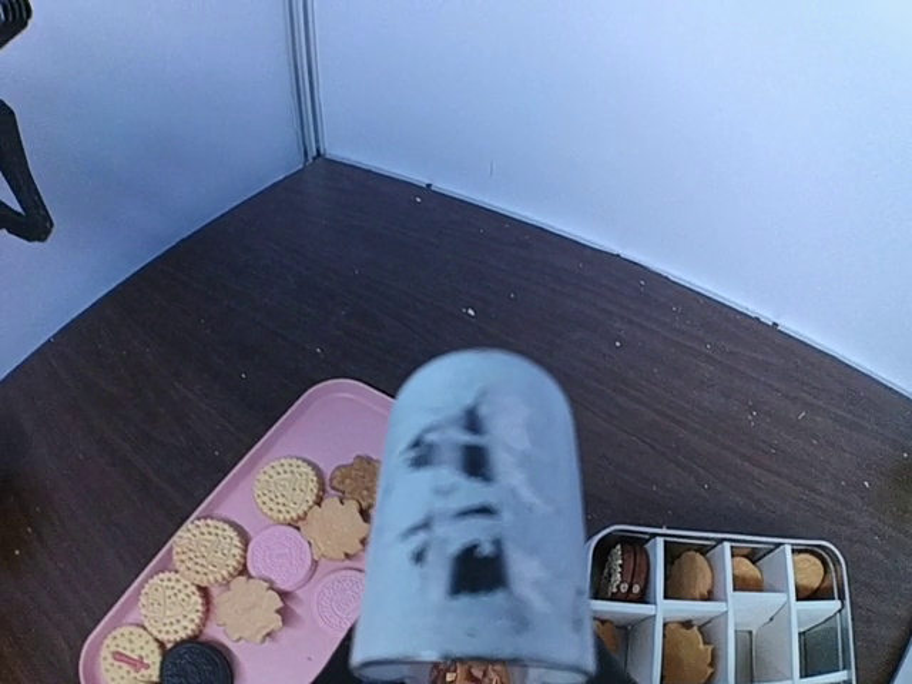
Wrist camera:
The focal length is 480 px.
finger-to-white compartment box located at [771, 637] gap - 25.5 centimeters
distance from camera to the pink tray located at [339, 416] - 35.2 centimeters
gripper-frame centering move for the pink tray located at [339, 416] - 9.5 centimeters to the left, 10.8 centimeters down
